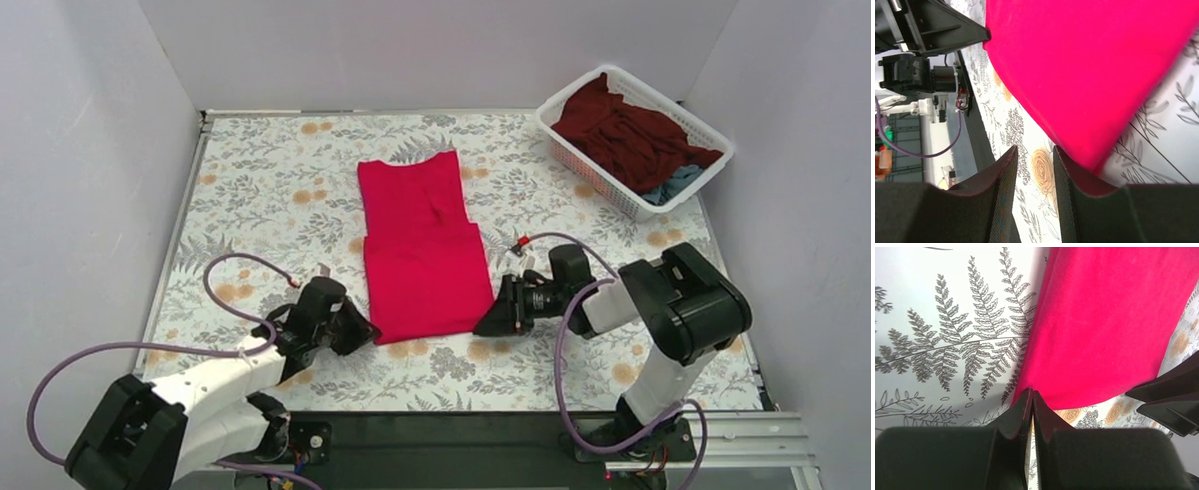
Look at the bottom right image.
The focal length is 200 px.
To grab the bright red t-shirt near (1108,322), do I steer left or right? Use a full sentence. Answer: To line up with the bright red t-shirt near (1108,322), the gripper must shift right.
How far forward along the gripper's pointing direction does the bright red t-shirt near (1108,322) sit relative to the gripper's fingertips in cm? Use a full sentence. Answer: Only counting the approach direction, the bright red t-shirt near (1108,322) is forward of the fingertip plane by 6.5 cm.
